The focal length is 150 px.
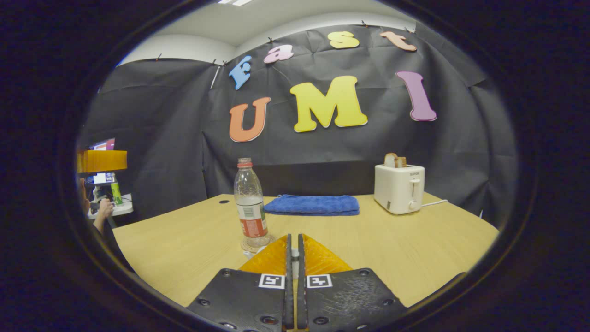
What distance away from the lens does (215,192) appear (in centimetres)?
91.8

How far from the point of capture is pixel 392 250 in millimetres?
229

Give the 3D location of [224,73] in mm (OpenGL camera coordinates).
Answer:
(-636, 965, -935)

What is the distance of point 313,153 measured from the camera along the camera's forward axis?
69.6cm

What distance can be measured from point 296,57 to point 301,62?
89 millimetres

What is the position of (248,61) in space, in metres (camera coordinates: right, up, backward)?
(-0.392, 1.008, -0.856)

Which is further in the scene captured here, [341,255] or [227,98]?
[227,98]

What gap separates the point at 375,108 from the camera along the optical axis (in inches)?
21.89

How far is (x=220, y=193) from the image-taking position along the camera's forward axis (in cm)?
92.2

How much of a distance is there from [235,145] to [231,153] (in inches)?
2.51

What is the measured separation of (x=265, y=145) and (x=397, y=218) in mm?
730

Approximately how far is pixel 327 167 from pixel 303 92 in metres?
0.474

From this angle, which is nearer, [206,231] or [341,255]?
[341,255]

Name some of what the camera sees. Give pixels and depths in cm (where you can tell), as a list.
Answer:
- bottle (249, 210): 28.0 cm
- folded blue towel (313, 204): 52.7 cm
- white toaster (399, 187): 37.4 cm
- teapot lid (293, 265)

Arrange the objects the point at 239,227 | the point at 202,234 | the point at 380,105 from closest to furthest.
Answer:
the point at 202,234, the point at 239,227, the point at 380,105

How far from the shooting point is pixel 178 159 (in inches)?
30.36

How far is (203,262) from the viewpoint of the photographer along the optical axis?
21.7 cm

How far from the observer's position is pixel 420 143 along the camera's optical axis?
490 mm
